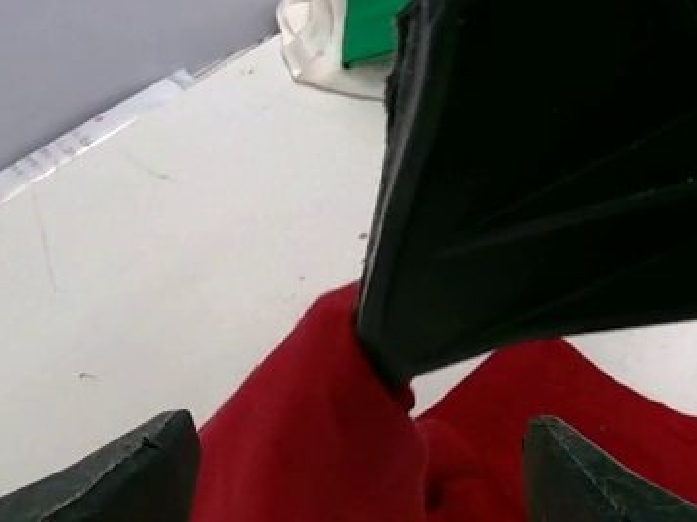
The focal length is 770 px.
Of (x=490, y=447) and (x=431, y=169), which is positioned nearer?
(x=431, y=169)

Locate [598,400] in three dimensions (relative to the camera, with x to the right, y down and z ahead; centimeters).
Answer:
(14.9, 8.3, 44.0)

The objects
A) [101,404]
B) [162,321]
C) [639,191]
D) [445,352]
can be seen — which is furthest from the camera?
[162,321]

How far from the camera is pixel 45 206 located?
1.883ft

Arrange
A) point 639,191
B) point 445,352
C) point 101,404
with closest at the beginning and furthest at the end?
point 639,191, point 445,352, point 101,404

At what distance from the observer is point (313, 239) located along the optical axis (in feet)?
1.77

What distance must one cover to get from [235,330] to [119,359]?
0.07m

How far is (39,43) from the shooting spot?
0.59 metres

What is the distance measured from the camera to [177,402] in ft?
1.52

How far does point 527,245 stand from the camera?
0.12 meters

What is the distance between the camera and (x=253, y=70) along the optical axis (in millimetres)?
663

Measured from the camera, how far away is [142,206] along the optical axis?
569mm

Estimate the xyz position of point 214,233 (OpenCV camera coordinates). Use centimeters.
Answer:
(-9.4, -1.8, 54.9)

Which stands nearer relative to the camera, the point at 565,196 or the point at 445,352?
the point at 565,196

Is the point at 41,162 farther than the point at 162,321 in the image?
Yes

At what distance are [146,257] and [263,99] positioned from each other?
0.18 meters

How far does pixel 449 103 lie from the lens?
10.1 cm

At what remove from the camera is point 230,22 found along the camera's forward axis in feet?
2.29

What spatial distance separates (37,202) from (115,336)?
0.14 meters

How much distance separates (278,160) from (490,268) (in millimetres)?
485

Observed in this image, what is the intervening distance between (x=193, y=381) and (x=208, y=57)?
1.134 feet

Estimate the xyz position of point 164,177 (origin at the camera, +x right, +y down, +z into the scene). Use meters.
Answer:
(-0.137, -0.061, 0.587)

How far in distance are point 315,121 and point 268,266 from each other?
150 mm
